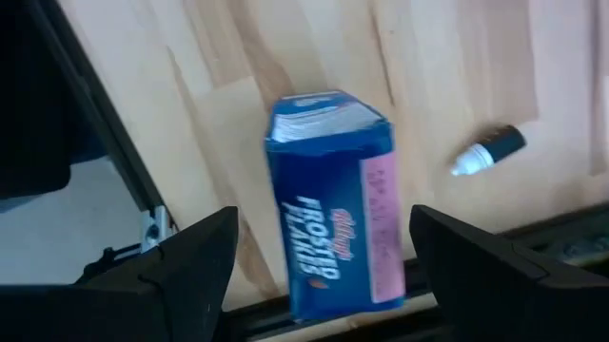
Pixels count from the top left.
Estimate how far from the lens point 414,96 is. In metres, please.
0.207

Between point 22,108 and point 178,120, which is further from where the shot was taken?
point 22,108

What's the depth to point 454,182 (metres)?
0.227

